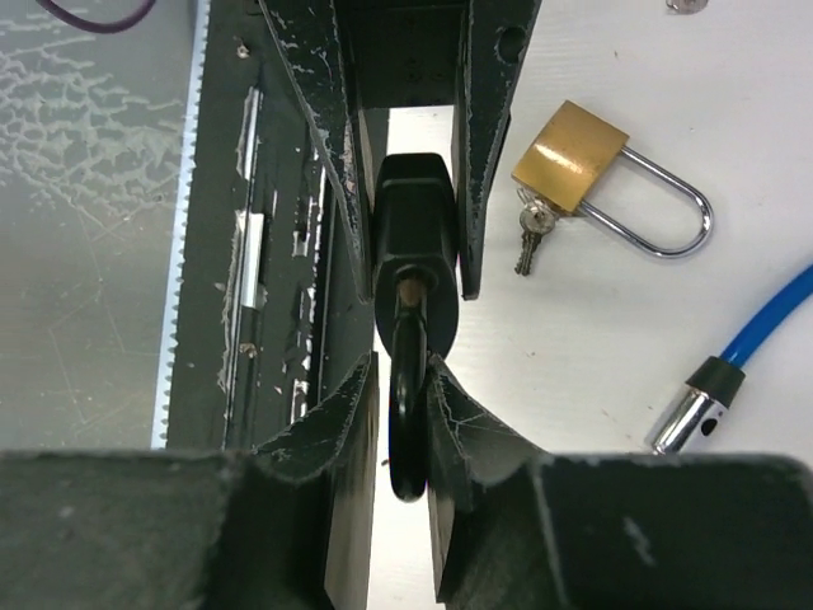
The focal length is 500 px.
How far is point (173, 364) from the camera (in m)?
0.37
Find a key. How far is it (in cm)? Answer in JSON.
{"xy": [537, 219], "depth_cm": 30.8}
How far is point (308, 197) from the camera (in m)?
0.36
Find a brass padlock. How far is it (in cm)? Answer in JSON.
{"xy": [577, 146], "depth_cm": 29.4}
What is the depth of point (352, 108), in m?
0.14
